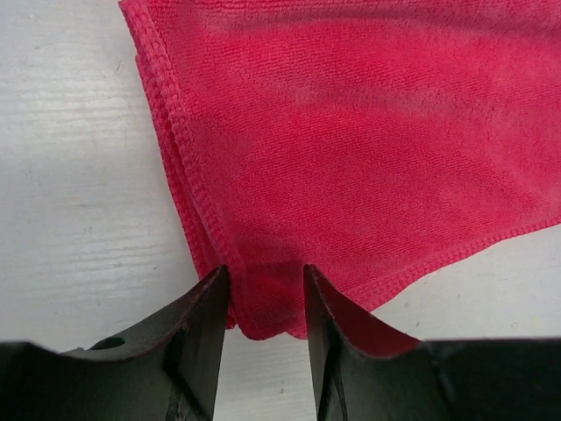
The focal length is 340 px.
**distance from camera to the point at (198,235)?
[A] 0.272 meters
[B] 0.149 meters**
B

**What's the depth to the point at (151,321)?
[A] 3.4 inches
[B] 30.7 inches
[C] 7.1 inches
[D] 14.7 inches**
A

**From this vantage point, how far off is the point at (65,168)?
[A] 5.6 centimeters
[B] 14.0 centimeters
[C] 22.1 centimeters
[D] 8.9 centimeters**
B

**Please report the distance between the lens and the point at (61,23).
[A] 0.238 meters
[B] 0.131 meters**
B

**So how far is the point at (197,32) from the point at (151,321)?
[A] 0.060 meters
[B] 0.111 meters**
B

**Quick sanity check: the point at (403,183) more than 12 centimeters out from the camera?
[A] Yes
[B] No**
A

